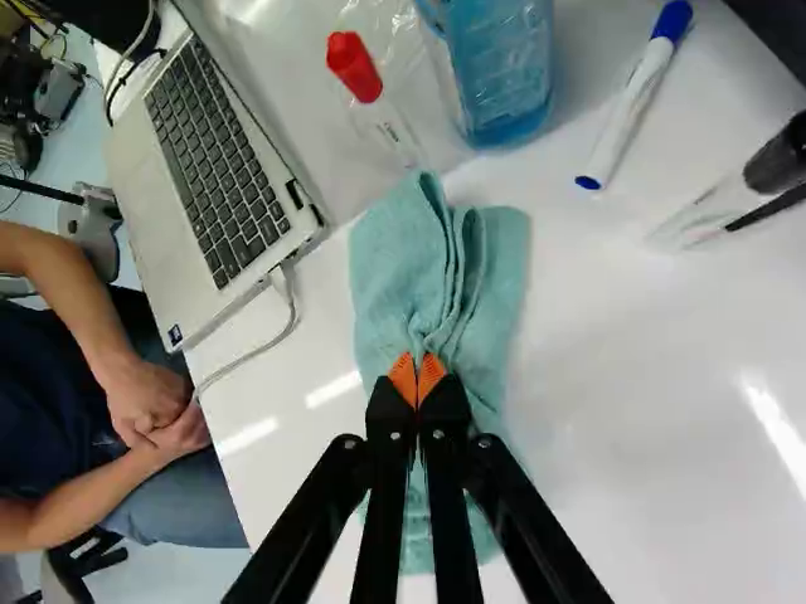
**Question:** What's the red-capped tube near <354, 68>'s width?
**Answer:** 19 millimetres.

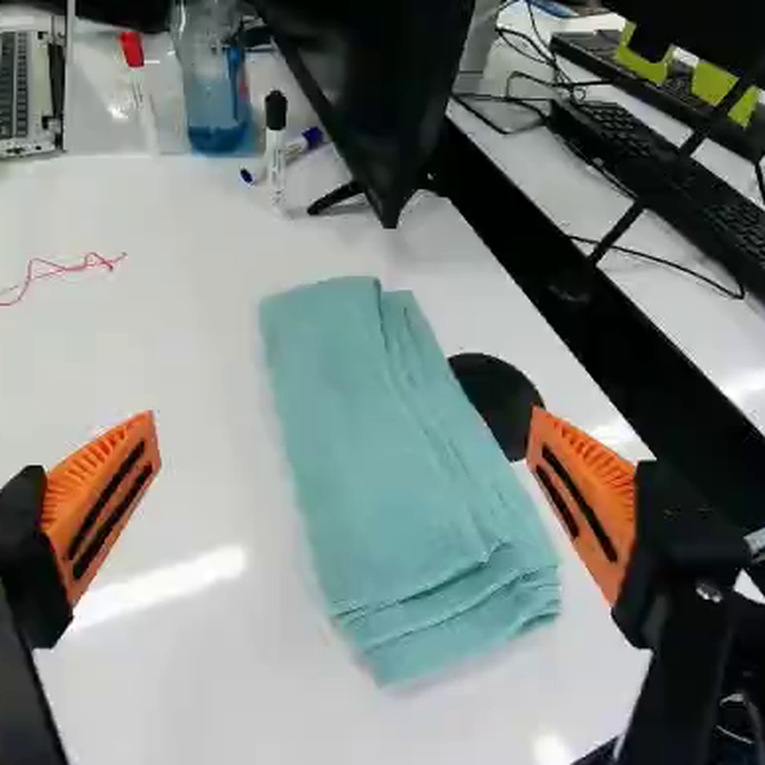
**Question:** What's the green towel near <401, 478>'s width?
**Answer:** 130 millimetres.

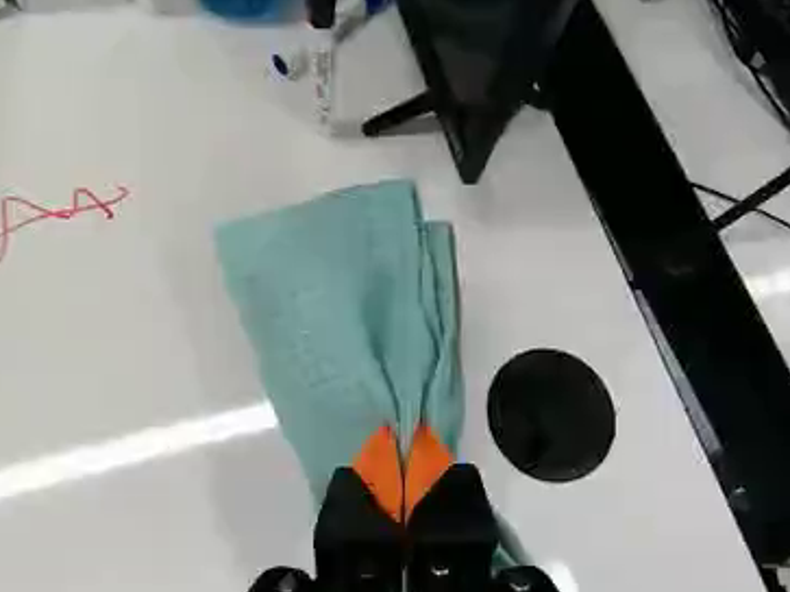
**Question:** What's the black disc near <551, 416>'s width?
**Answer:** 88 millimetres.

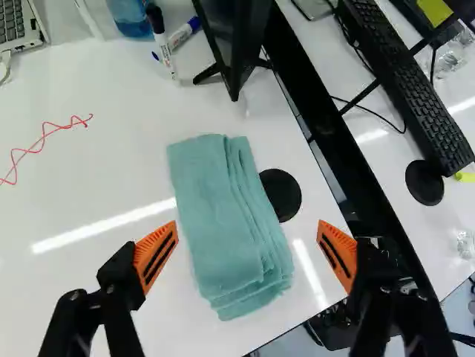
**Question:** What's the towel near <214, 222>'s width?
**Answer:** 135 millimetres.

